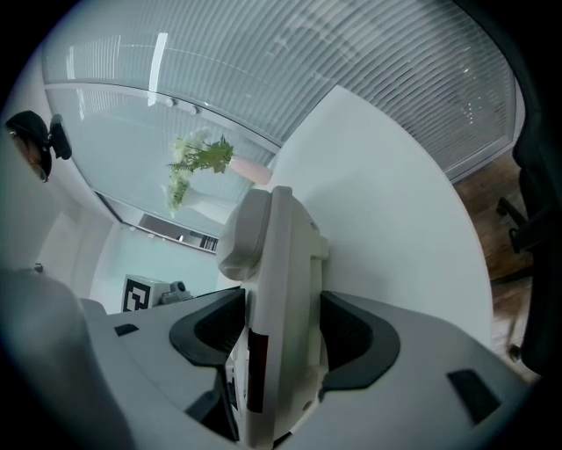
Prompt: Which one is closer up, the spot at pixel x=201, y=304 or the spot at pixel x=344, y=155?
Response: the spot at pixel x=201, y=304

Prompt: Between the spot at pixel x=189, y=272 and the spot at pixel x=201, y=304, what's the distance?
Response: 1880 mm

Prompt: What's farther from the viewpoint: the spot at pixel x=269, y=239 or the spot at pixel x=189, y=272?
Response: the spot at pixel x=189, y=272

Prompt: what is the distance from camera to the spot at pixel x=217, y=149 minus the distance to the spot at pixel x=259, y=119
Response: -51 mm

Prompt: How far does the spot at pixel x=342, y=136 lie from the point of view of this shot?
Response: 156 mm

